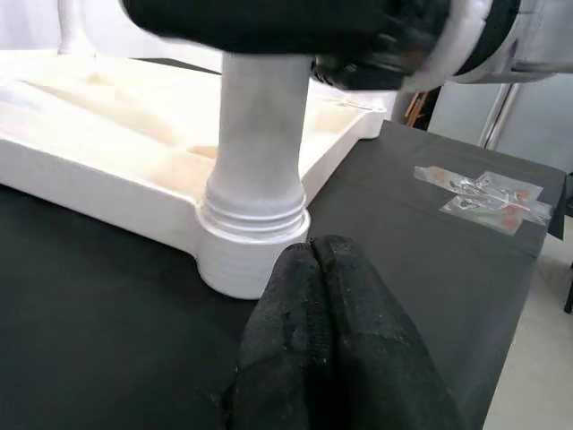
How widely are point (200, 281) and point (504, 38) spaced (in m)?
0.195

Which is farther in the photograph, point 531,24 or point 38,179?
point 38,179

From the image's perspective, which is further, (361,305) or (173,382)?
(173,382)

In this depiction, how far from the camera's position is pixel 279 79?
0.522 ft

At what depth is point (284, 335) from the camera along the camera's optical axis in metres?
0.061

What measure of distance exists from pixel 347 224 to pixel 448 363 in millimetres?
140

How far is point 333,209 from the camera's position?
1.081 feet

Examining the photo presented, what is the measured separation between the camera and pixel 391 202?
35.8cm

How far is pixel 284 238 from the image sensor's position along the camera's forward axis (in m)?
0.195

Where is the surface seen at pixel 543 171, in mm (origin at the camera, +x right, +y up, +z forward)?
(344, 58, 486)

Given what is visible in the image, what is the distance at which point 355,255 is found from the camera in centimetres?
8.0

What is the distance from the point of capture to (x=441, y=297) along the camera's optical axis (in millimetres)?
238

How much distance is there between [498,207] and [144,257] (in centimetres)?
33.9

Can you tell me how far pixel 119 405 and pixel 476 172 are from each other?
1.495 feet

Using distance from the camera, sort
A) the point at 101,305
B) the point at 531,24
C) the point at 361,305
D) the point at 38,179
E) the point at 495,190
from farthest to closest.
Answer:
the point at 495,190
the point at 38,179
the point at 101,305
the point at 531,24
the point at 361,305

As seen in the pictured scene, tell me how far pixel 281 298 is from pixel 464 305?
0.682 ft

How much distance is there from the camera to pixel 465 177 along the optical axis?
1.437 ft

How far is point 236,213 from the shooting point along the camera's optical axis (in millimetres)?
190

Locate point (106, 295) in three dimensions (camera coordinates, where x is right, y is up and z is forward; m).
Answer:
(-0.103, -0.045, 0.204)

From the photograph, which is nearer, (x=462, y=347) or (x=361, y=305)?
(x=361, y=305)

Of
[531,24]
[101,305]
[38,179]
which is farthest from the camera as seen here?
[38,179]

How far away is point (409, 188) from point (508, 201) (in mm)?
107

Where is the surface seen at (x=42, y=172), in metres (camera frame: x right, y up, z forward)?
(-0.174, 0.030, 0.256)
